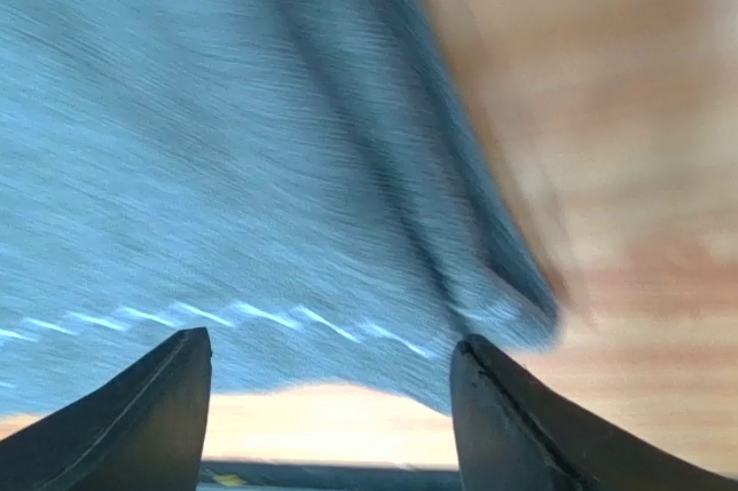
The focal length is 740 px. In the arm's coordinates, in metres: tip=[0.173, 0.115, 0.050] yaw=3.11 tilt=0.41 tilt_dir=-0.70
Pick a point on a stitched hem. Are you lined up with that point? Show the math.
Stitched hem: at (122, 319)
Where the gripper would land: (382, 236)
Error right in the picture ≈ -0.084 m
Error up in the picture ≈ -0.050 m
Picture right, in the arm's axes = (cos(yaw), sin(yaw)) = (cos(3.11), sin(3.11)) = (-1.000, 0.032)
Picture up, in the arm's axes = (-sin(yaw), cos(yaw)) = (-0.032, -1.000)
Move = error right × picture right + error up × picture up = -0.084 × (-1.000, 0.032) + (-0.050) × (-0.032, -1.000) = (0.086, 0.047) m
Goal = tip + move = (0.173, 0.115) + (0.086, 0.047) = (0.259, 0.162) m
Length of the move = √(0.086² + 0.047²) = 0.098 m
Lined up (within 0.02 m)? 0.098 ≥ 0.02, so no
